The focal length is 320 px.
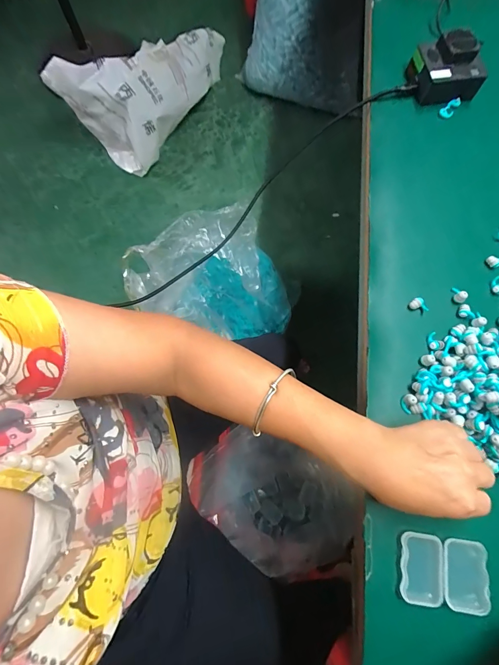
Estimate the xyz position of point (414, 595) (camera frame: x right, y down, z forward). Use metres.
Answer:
(0.146, 0.234, 0.282)

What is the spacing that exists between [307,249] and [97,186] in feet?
2.82

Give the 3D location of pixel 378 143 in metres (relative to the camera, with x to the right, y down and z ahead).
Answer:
(0.166, -0.244, 0.412)

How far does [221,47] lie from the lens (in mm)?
1213

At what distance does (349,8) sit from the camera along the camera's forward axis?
1.03 metres

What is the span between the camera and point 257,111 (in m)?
1.34

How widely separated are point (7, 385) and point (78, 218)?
130.4 cm

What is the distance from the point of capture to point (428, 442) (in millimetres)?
263

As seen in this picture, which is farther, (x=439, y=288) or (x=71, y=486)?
(x=439, y=288)

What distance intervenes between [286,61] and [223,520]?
1.50m

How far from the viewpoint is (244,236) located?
67.7 centimetres

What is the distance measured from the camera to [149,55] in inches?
41.27

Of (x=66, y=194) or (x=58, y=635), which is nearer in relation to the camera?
(x=58, y=635)

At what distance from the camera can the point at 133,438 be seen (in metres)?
0.35

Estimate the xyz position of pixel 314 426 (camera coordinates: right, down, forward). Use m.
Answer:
(0.055, 0.080, 0.269)

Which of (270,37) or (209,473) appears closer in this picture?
(209,473)

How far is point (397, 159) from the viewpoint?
16.19 inches

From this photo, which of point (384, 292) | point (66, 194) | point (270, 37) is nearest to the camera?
point (384, 292)

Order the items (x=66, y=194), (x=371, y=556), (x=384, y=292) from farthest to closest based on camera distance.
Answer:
(x=66, y=194) > (x=384, y=292) > (x=371, y=556)

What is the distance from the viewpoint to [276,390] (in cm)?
28.0

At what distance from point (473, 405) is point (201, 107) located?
59.61 inches

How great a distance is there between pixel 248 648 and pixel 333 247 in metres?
1.09

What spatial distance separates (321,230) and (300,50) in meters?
0.62
